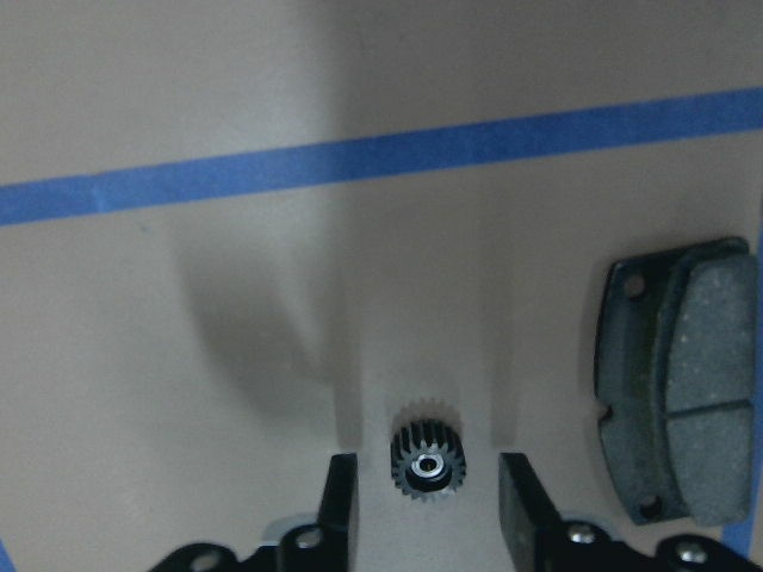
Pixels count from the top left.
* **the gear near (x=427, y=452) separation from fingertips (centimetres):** 1.2
